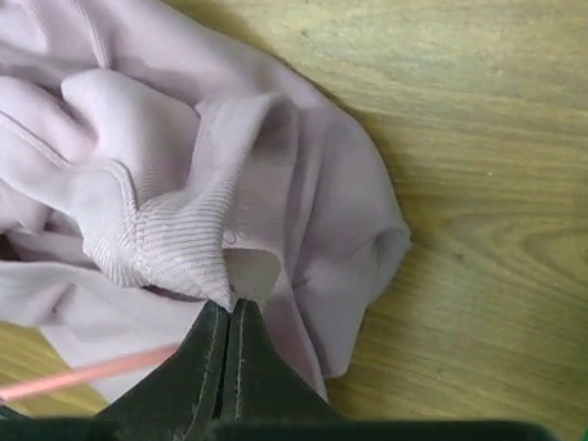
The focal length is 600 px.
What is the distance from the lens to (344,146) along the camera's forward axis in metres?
0.235

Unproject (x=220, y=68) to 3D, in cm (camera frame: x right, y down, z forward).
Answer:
(-3.0, -6.1, 24.2)

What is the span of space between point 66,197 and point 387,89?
0.430ft

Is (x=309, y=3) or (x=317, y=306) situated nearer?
(x=317, y=306)

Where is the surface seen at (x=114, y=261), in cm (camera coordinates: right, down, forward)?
(-5.6, 1.3, 18.6)

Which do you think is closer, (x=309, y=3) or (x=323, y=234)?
(x=323, y=234)

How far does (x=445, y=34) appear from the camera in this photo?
232 mm

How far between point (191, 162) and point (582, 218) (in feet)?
0.466

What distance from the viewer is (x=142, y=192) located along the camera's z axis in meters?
0.197

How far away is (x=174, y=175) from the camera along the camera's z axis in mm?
210

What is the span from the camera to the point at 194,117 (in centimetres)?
23.5

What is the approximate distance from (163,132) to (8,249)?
12.5 centimetres

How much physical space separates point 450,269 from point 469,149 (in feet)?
0.157

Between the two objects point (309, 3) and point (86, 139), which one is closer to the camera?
point (86, 139)

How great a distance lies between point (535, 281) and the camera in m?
0.231

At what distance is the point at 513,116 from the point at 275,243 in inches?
4.00

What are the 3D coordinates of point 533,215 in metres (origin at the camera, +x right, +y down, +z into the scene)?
(0.088, -0.002, 0.228)

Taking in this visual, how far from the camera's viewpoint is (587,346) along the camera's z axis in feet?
0.744

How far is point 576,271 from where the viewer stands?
224mm

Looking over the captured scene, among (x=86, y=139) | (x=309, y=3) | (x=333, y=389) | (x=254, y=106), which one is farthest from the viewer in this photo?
(x=333, y=389)

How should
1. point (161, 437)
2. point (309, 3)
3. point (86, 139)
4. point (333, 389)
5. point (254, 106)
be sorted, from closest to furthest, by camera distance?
point (161, 437), point (254, 106), point (86, 139), point (309, 3), point (333, 389)

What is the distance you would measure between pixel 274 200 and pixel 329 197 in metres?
0.032

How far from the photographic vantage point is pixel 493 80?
8.93 inches
